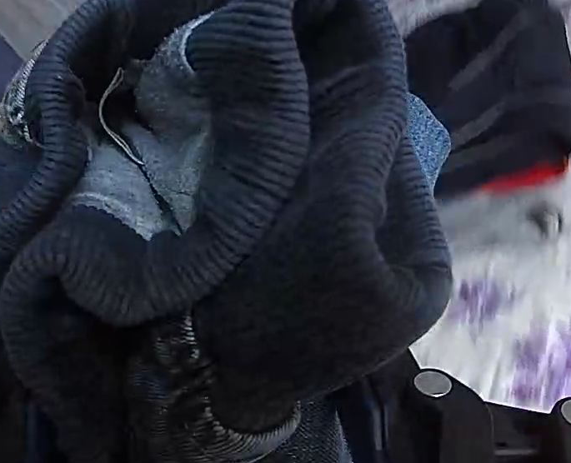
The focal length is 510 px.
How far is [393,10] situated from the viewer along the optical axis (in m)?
0.789

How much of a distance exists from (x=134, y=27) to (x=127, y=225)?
0.116 ft

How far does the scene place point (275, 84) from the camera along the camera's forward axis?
0.237 feet

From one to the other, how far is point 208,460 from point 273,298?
3.4 centimetres

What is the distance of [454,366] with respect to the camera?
0.354 meters

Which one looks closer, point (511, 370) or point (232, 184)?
point (232, 184)

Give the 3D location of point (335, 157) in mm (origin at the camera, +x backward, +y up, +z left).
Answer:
(-75, 11, -7)

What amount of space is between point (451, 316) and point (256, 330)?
34.3cm

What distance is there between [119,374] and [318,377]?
34mm

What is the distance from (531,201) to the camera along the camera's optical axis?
0.376 metres

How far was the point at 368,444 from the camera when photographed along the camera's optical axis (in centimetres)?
8.2

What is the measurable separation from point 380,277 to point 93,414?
2.12 inches

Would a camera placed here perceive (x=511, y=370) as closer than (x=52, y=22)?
Yes

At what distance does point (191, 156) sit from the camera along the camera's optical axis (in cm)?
8.2

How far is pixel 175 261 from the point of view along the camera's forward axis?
0.076 meters

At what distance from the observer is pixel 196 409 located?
0.082 m

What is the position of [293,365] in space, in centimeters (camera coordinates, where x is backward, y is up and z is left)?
(-7.7, -2.1, -0.2)

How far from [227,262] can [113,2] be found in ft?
0.161

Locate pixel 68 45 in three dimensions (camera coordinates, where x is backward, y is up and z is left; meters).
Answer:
(-0.079, 0.032, 0.037)

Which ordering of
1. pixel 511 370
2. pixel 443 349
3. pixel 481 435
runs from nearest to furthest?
pixel 481 435 → pixel 511 370 → pixel 443 349

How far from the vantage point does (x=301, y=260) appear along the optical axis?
0.072m

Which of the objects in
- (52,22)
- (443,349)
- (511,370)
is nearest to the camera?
(511,370)
